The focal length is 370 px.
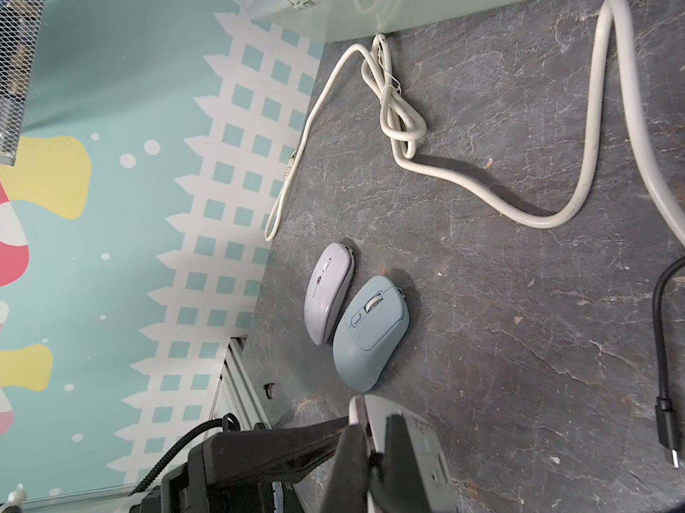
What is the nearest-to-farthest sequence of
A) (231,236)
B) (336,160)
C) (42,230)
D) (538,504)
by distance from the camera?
(538,504)
(336,160)
(42,230)
(231,236)

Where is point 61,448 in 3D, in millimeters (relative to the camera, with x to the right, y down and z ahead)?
(-445, 285, 640)

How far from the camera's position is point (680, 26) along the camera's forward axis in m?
0.184

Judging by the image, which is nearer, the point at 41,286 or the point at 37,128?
the point at 37,128

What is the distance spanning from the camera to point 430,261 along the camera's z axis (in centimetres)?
31.6

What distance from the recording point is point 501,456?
0.236 m

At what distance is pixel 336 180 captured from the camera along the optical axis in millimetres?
477

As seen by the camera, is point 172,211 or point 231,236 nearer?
point 172,211

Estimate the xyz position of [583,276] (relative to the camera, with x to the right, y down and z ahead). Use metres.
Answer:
(0.142, 0.011, 0.209)

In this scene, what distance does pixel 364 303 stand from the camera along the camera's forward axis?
1.104 ft

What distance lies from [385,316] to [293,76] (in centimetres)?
48.3

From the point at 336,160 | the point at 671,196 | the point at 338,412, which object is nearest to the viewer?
the point at 671,196

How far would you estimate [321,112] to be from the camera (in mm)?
549

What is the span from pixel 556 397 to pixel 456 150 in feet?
0.621

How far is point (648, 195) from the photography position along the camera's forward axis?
0.187 meters

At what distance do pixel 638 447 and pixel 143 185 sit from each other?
63.5cm

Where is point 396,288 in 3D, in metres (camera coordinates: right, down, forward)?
(0.049, 0.026, 0.331)

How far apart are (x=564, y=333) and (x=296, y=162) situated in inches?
17.91

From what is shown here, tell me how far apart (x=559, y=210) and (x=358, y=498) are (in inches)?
8.56

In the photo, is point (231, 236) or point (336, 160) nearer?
point (336, 160)

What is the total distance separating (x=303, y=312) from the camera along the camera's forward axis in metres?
0.497

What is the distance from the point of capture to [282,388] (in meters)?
0.516

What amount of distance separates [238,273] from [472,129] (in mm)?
509
